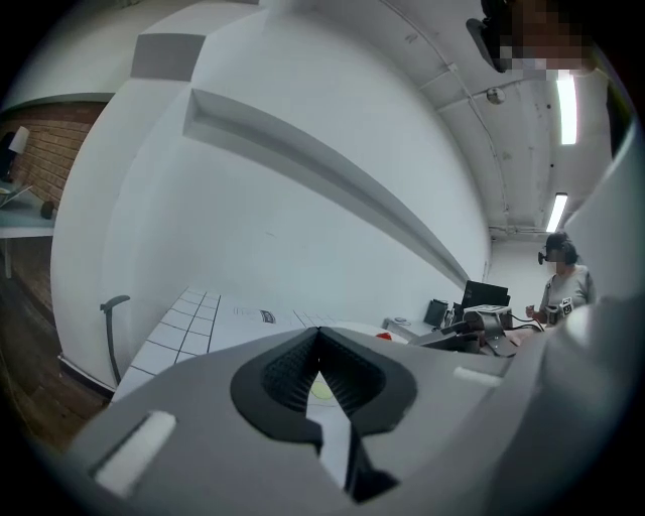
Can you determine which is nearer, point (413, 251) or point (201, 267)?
point (201, 267)

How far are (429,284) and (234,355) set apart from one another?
1523 millimetres

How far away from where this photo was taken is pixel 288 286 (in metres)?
0.656

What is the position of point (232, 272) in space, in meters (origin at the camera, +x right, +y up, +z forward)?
(-0.357, -0.062, 0.551)

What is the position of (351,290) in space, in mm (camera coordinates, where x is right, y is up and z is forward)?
(157, -182, 802)

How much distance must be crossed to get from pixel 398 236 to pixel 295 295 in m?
0.736

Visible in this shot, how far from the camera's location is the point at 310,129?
0.509 metres

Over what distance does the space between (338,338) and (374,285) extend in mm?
850

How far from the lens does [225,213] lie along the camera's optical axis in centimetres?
51.6

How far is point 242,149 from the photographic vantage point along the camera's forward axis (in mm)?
502

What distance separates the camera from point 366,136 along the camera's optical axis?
0.635 meters

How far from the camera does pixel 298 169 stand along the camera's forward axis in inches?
24.32

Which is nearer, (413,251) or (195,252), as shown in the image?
(195,252)

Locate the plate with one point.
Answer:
(363,328)

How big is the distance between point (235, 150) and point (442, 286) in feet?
6.414

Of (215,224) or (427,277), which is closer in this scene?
(215,224)

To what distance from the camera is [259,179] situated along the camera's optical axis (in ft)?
1.822

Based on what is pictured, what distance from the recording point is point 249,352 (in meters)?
0.069
